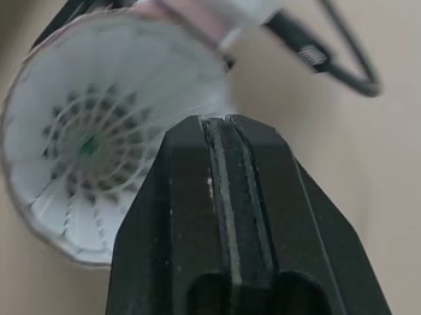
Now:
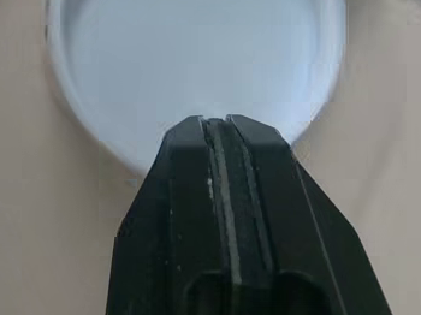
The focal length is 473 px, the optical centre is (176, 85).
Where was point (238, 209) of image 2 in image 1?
on the gripper
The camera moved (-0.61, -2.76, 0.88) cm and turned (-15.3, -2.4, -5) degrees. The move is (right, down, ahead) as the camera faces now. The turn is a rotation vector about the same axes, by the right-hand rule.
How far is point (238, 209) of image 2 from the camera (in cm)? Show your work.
In image 1: it moves with the camera, so can't triangulate
Depth by eye ≈ 6.4 cm
